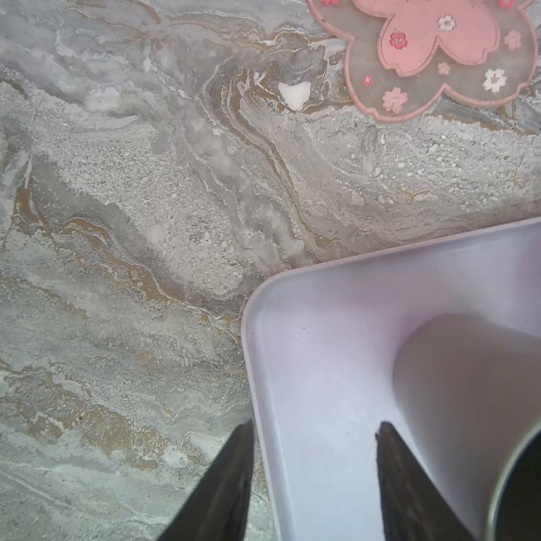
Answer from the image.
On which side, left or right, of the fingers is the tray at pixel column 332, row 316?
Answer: right
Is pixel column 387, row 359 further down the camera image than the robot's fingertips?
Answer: no
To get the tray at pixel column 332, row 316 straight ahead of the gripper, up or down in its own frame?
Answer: down
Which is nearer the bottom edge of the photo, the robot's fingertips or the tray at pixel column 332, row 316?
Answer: the robot's fingertips
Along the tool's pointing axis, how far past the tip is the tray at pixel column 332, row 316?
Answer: around 9.7 cm
